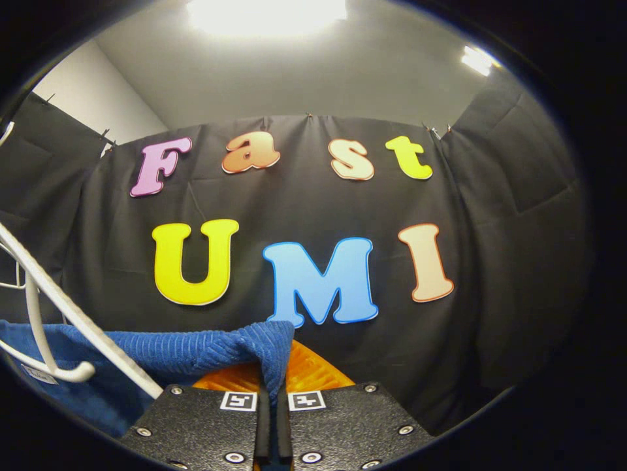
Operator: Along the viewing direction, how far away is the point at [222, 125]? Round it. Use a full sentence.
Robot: The z-distance from the camera to the point at [222, 125] is 31 inches.
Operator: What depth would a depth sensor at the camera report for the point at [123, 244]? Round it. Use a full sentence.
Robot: The estimated depth of the point at [123, 244] from the camera is 20 inches.
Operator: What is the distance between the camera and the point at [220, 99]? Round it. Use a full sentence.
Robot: Seen from the camera, the point at [220, 99] lies at a depth of 61 inches.
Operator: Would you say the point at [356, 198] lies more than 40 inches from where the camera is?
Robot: Nope
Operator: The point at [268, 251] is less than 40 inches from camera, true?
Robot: Yep
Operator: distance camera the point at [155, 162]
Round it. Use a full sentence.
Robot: Measured from the camera, the point at [155, 162] is 26 inches away.
